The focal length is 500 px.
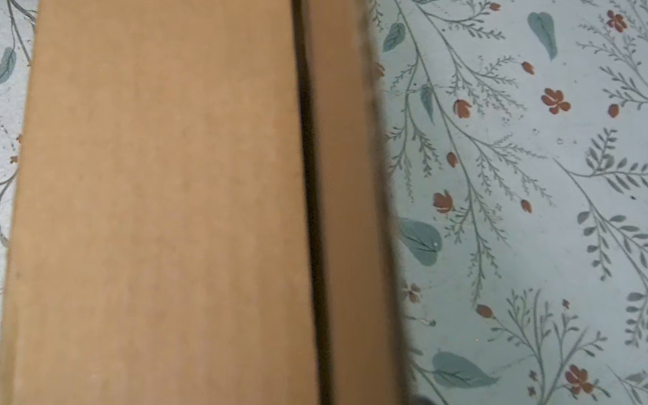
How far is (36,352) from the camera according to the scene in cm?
6.7

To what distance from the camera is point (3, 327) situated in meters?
0.067

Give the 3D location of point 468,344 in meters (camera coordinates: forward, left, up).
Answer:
(0.269, -0.064, -0.061)

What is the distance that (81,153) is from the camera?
7.4 cm

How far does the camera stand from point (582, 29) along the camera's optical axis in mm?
350

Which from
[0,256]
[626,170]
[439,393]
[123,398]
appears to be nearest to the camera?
[123,398]

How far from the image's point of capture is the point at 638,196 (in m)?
0.325

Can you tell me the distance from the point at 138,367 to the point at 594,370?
0.886 feet

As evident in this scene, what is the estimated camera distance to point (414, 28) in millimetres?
311

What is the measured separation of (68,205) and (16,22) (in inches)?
8.68

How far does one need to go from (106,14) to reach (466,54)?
270 mm

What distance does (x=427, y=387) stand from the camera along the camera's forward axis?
256 mm

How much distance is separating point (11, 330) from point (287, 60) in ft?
0.193

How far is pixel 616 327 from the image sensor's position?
0.298 meters

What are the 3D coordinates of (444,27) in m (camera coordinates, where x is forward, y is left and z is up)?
(0.318, -0.070, 0.101)

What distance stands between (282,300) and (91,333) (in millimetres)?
28

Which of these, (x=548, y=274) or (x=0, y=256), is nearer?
(x=0, y=256)

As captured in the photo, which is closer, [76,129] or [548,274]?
[76,129]

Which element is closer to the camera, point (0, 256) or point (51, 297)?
point (51, 297)

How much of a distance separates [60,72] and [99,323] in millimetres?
40

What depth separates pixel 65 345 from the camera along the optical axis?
6.8cm

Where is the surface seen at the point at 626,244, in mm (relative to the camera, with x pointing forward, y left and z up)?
(314, -155, -18)

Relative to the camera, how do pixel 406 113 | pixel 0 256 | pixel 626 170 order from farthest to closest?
pixel 626 170 > pixel 406 113 > pixel 0 256
